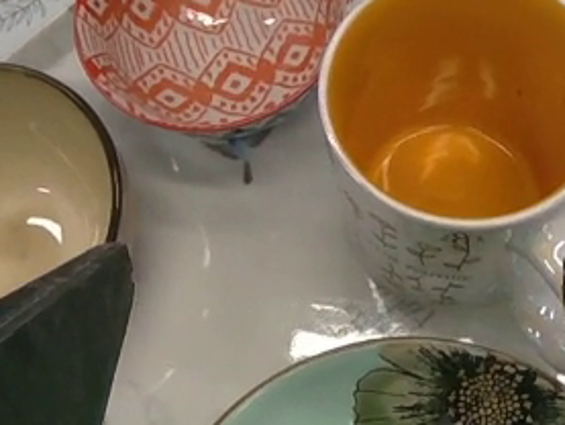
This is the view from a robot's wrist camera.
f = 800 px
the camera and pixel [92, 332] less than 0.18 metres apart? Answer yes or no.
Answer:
yes
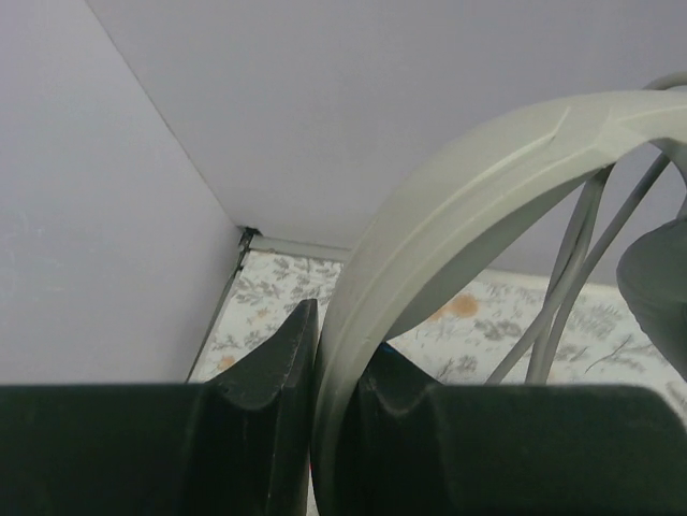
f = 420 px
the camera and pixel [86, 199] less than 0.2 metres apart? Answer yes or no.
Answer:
no
